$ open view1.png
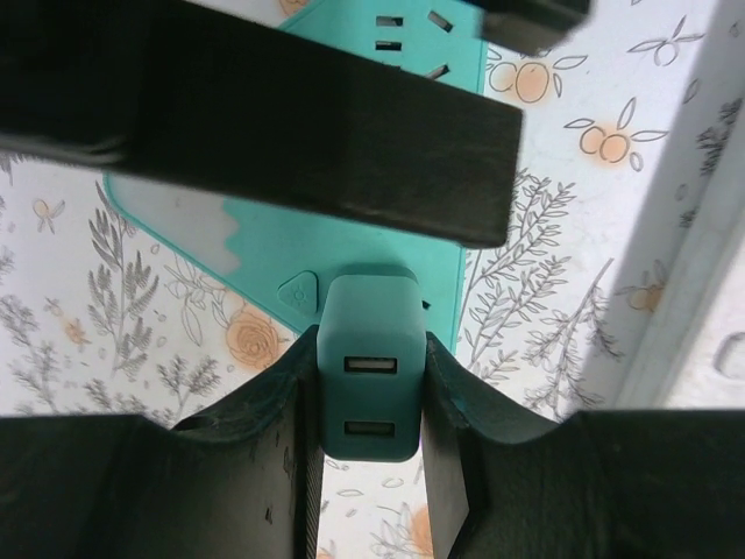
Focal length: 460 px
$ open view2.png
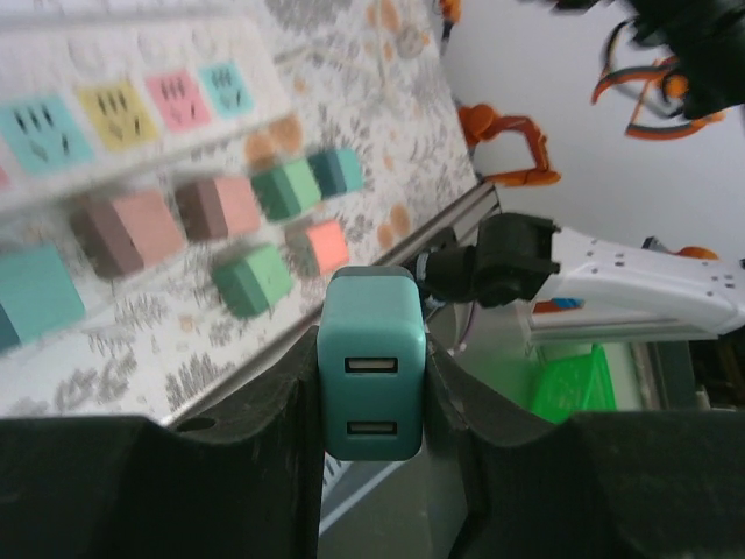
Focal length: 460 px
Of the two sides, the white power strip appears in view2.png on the left.
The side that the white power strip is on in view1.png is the right.
